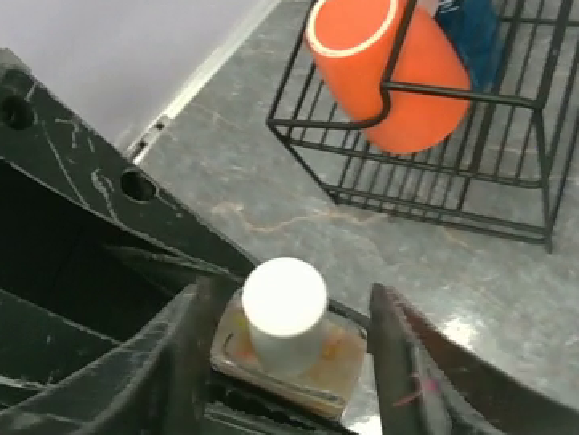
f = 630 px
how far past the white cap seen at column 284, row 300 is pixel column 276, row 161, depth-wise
Around 527 millimeters deeper.
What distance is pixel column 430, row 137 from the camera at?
Somewhere near 410 millimeters.
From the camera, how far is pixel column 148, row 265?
Maybe 180 millimeters.
